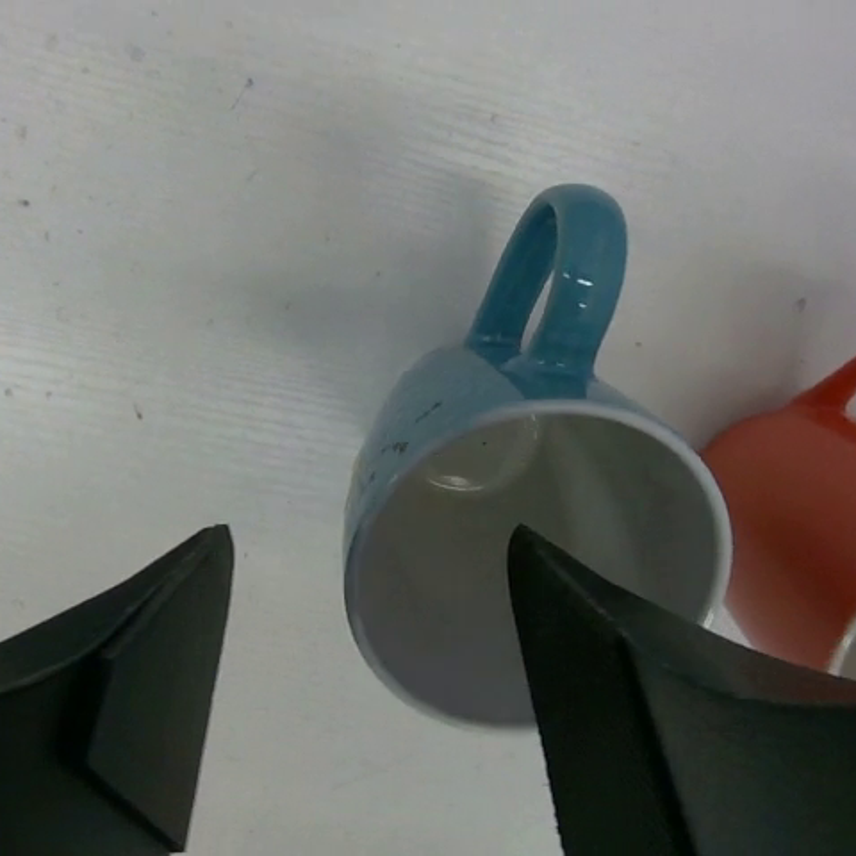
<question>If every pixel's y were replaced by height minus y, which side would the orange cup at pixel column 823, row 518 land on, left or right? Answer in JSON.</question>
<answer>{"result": "right"}</answer>
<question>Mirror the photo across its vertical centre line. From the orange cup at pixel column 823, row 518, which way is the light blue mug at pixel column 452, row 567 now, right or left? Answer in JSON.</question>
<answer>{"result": "right"}</answer>
